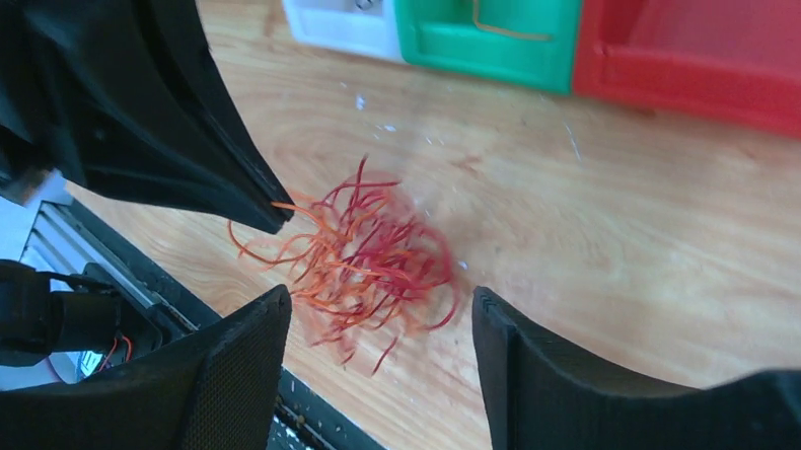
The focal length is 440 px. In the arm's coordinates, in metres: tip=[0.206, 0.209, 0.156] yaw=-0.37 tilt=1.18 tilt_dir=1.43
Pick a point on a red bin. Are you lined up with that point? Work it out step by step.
Red bin: pixel (655, 63)
Going straight down, the gripper lands at: (505, 323)
Error right in the picture ≈ 0.097 m
Error up in the picture ≈ 0.118 m
Picture right, in the arm's axes = (cos(yaw), sin(yaw)) = (cos(-0.37), sin(-0.37)) = (0.932, -0.362)
Picture up, in the arm's axes = (-sin(yaw), cos(yaw)) = (0.362, 0.932)
Move = error right × picture right + error up × picture up = 0.097 × (0.932, -0.362) + 0.118 × (0.362, 0.932) = (0.133, 0.075) m
Target = tip + move = (0.206, 0.209) + (0.133, 0.075) = (0.339, 0.284) m
Distance to move = √(0.133² + 0.075²) = 0.153 m
Lined up (within 0.02 m)? 0.153 ≥ 0.02, so no
